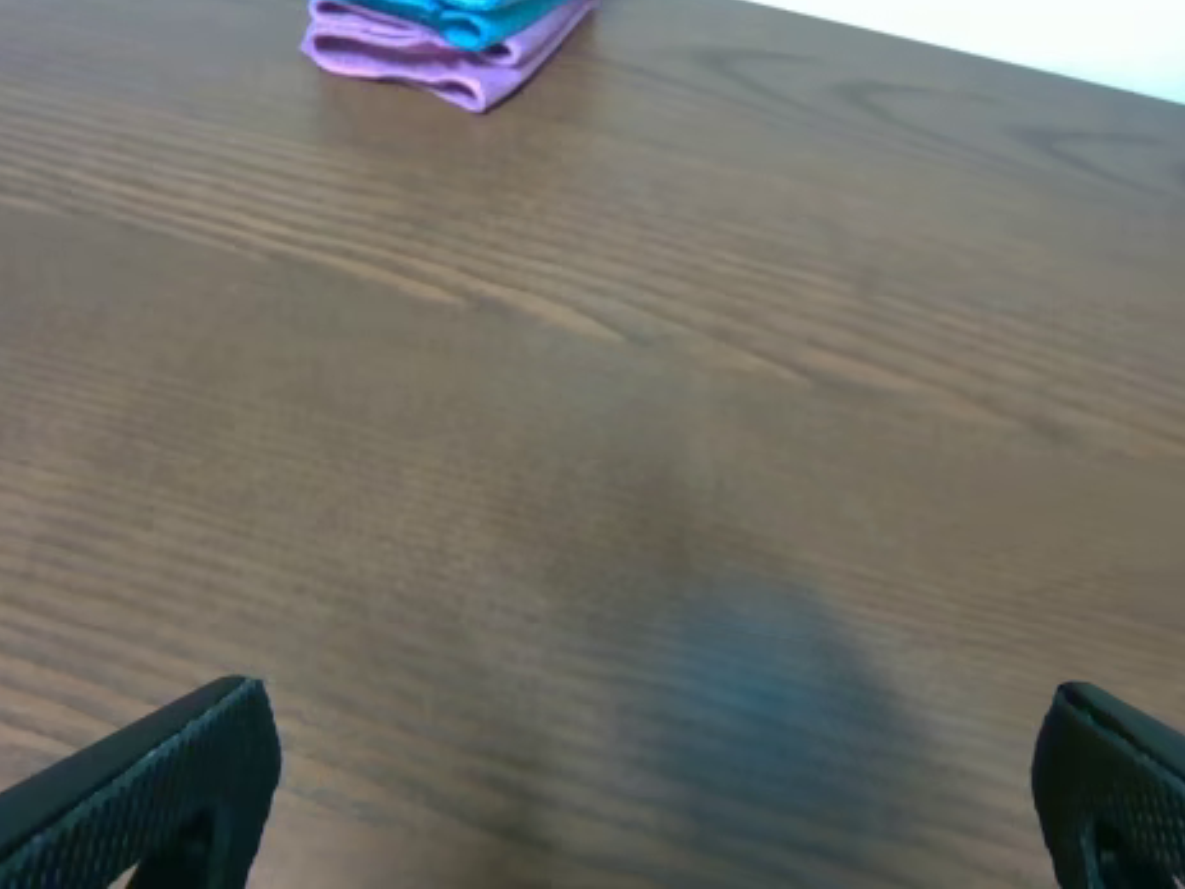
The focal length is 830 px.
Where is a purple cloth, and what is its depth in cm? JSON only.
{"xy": [363, 44], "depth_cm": 40.6}
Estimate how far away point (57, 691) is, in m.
0.206
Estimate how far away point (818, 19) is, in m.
0.556
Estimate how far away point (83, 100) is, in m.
0.369
